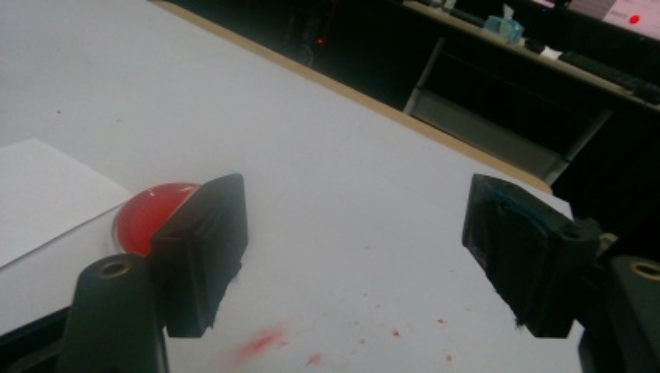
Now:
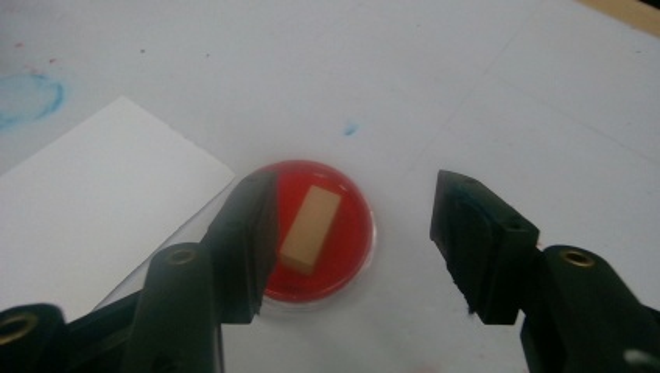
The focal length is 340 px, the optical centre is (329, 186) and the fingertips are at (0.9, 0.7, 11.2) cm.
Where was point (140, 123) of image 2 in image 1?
[49, 157]
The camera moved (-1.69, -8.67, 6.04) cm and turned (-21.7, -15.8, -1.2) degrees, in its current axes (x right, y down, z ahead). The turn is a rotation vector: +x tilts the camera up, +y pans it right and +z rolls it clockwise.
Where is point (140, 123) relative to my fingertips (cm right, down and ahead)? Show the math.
Match in image 1: (49, 157)
Lens distortion: small
Corrected for the turn = (49, 157) rotated by (21.7, 15.8, 1.2) degrees = (163, 28)
Shift in y = 28 - 123 = -95 px
Pixels from centre = 28 - 186 = -158 px
Depth = (focal length * move down - pixels from centre * move ahead) / shift = (340 * (-8.67) - (-158) * 6.04) / (-95) = (-2947.8 - (-954.32)) / (-95) = -1993.48 / (-95) = 21.0 cm
Right of the camera = (x - centre x) * depth / focal length = (140 - 329) * 21.0 / 340 = -11.7 cm
Down from the camera = (y - centre y) * depth / focal length = (123 - 186) * 21.0 / 340 = -3.9 cm
From the fingertips = (right, down, depth) - fingertips = (-11.7, -3.9, 21.0) - (0.9, 0.7, 11.2) = (-12.6, -4.6, 9.8) cm
Between the fingers? no
